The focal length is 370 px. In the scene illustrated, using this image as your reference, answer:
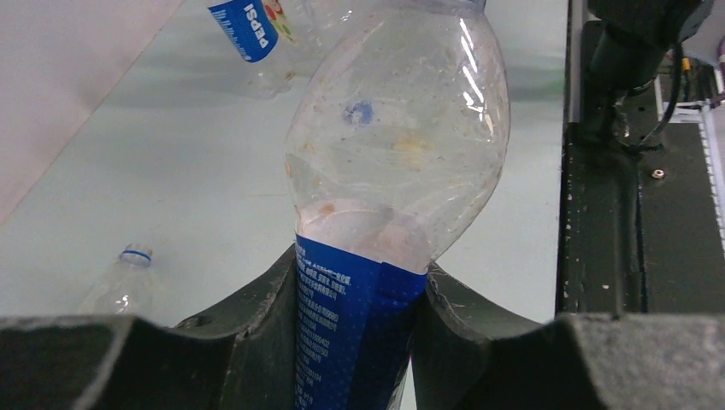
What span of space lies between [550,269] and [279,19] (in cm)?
44.1

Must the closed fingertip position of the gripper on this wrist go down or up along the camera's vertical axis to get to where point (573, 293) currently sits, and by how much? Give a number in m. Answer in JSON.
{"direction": "down", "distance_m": 0.058}

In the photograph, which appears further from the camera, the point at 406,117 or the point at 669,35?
the point at 669,35

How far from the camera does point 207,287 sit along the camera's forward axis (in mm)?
392

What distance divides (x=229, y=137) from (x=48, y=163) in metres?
0.311

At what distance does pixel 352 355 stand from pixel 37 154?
678 mm

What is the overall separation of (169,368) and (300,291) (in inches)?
2.49

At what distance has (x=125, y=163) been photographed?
52.2 centimetres

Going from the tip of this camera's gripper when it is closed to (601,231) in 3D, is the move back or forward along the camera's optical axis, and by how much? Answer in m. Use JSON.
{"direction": "forward", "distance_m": 0.186}

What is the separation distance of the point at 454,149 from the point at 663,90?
1.464ft

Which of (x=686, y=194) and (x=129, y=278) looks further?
(x=129, y=278)

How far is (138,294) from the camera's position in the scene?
1.275 feet

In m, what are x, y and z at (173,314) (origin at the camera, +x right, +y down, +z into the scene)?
(-0.200, 0.114, 0.383)

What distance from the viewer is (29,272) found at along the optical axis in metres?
0.456

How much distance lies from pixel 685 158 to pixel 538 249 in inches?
6.78

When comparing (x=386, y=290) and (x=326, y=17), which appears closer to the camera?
(x=386, y=290)

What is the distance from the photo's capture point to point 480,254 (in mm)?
351

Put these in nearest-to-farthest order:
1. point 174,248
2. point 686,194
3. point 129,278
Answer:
point 686,194 < point 129,278 < point 174,248

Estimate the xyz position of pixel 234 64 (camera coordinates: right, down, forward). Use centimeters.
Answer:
(-21.1, -22.8, 59.1)

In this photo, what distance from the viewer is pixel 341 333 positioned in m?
0.098

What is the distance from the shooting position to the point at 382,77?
0.091 m

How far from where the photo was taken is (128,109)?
0.586 metres

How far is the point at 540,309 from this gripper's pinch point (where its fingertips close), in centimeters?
23.8

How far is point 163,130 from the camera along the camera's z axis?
54.1 cm

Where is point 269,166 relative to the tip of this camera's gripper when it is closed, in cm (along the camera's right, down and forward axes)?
(-11.7, -6.6, 31.2)

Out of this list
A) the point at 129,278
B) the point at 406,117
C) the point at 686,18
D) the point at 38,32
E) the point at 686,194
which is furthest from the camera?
the point at 38,32

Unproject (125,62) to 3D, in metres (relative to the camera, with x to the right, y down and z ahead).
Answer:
(-0.433, -0.259, 0.657)
